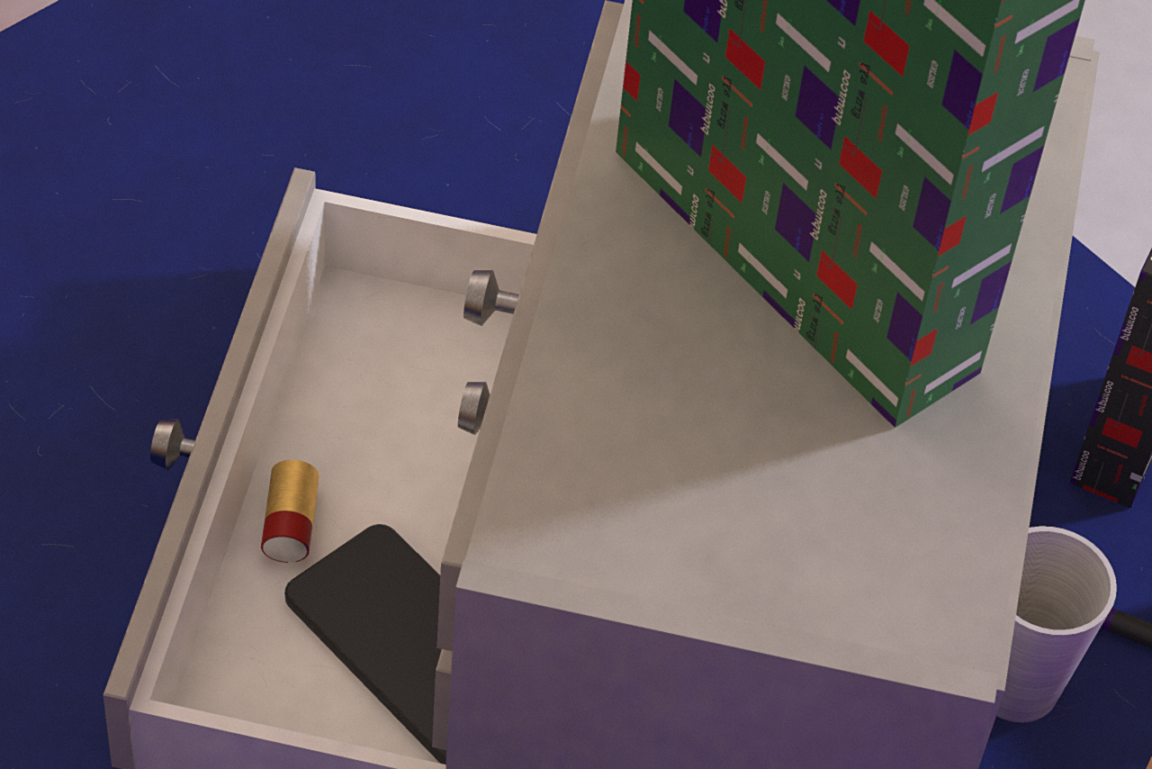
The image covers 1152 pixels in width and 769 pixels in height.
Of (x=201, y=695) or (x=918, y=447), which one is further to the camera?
(x=201, y=695)

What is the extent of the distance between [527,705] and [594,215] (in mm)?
236

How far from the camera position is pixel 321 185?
1.803 metres

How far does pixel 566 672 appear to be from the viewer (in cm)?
133.4

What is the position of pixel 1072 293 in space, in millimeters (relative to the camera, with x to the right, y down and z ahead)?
(294, -54, 1790)

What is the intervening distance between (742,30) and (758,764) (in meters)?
0.329

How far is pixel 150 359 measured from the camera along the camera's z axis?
5.635ft

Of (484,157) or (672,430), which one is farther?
(484,157)

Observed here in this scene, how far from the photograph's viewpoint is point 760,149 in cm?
134.3

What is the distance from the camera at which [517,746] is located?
139.4 centimetres

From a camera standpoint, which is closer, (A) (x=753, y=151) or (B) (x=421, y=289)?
(A) (x=753, y=151)

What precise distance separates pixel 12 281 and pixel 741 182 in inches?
21.64

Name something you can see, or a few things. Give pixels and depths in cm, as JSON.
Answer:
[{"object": "cup", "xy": [1054, 601], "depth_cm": 159.5}]

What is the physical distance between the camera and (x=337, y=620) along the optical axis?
159.0 centimetres

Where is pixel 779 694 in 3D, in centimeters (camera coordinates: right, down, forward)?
(8.9, 13.5, 131.1)

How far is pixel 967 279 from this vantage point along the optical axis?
51.34 inches

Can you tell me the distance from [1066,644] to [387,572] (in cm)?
35.9

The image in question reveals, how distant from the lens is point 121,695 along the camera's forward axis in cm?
148.3
